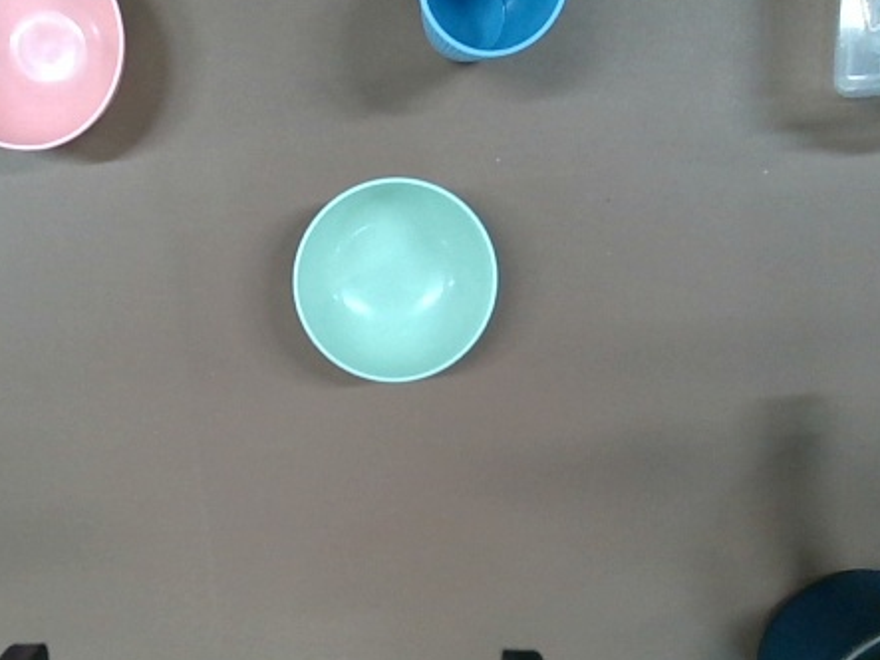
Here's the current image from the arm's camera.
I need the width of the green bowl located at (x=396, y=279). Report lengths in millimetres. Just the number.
140

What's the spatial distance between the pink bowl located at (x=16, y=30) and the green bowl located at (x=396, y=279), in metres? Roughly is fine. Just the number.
0.31

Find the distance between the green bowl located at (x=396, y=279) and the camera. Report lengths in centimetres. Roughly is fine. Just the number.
56

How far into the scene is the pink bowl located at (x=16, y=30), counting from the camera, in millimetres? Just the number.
520

